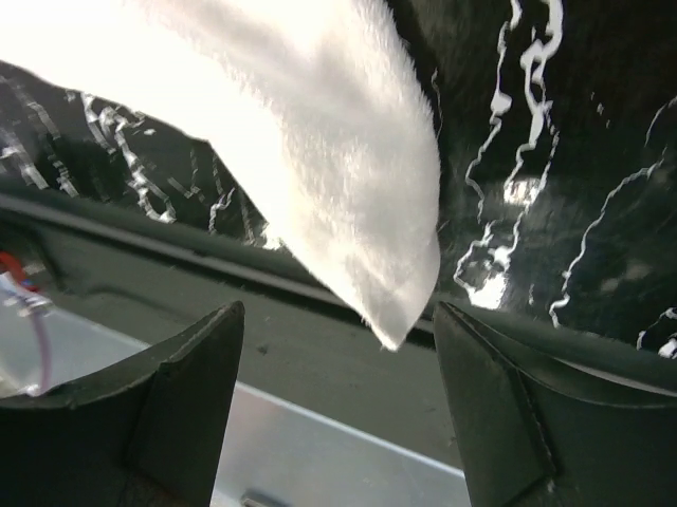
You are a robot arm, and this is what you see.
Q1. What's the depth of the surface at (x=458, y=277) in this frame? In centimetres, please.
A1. In this image, the depth of the surface at (x=458, y=277) is roughly 21 cm.

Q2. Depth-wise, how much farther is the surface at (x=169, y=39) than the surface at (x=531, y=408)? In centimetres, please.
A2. The surface at (x=169, y=39) sits deeper in the scene than the surface at (x=531, y=408), by 11 cm.

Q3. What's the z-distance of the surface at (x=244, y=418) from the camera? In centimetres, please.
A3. The depth at the surface at (x=244, y=418) is 41 cm.

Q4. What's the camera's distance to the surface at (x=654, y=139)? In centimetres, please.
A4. From the look of it, the surface at (x=654, y=139) is 14 cm from the camera.

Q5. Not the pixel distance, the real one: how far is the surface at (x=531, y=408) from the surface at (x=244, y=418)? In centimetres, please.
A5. Taking depth into account, the surface at (x=531, y=408) and the surface at (x=244, y=418) are 39 cm apart.

